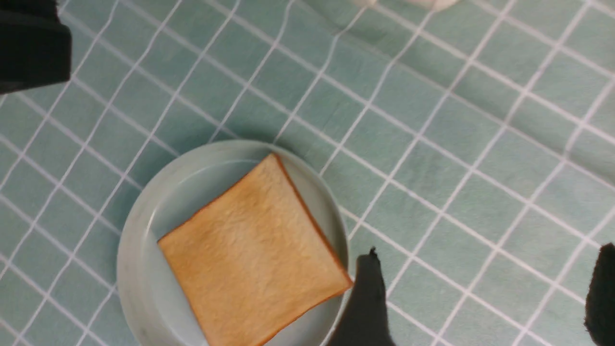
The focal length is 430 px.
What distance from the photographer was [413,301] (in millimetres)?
332

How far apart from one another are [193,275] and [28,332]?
0.568 ft

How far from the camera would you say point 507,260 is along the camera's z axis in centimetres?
32.5

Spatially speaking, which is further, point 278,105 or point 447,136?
point 278,105

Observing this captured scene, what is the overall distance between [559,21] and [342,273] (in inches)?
9.84

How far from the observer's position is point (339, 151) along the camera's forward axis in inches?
13.87

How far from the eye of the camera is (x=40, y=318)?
1.230ft

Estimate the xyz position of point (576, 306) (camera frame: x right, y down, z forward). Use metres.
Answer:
(0.187, 0.090, 0.315)

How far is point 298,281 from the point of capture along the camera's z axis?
305 millimetres

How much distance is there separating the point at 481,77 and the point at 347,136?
0.371 feet

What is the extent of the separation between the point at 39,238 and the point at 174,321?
0.146 metres

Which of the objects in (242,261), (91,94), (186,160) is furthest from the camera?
(91,94)

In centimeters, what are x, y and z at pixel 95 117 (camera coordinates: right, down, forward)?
(-19.6, -5.7, 38.9)

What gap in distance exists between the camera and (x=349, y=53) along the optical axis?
0.347m

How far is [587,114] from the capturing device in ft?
1.068

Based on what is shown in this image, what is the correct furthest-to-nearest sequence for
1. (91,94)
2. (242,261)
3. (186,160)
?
(91,94), (186,160), (242,261)

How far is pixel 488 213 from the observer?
330mm

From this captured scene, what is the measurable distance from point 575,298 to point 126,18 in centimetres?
43.2

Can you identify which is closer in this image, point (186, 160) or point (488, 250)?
point (488, 250)

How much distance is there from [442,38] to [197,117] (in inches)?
8.34

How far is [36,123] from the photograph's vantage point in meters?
0.398

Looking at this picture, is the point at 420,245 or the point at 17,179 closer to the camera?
the point at 420,245

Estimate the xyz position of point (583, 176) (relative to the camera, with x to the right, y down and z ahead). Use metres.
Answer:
(0.188, -0.003, 0.310)
